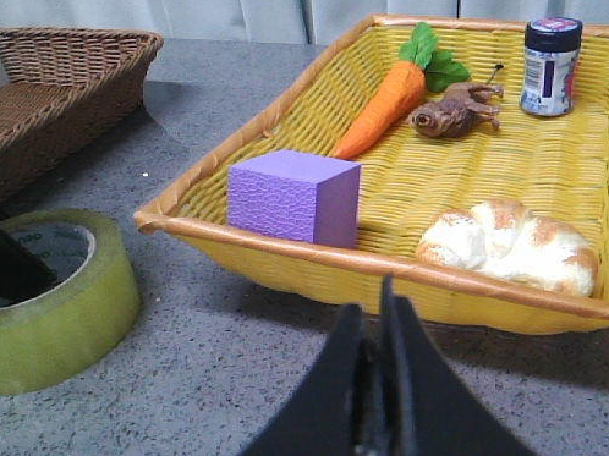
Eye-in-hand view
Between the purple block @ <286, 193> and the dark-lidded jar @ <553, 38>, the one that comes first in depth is the purple block.
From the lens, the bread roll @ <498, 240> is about 0.33 meters away.
